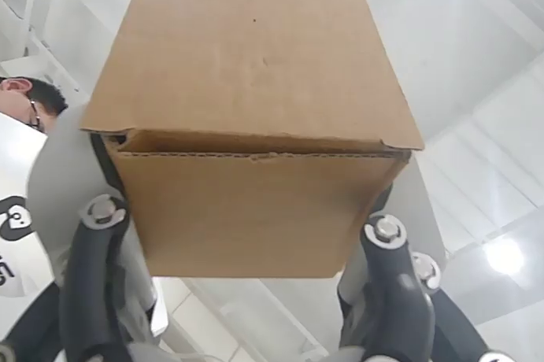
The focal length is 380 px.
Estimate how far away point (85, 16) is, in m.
8.562
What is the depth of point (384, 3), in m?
6.426
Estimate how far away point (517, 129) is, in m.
5.837
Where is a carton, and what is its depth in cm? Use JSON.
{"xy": [251, 113], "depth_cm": 9.4}
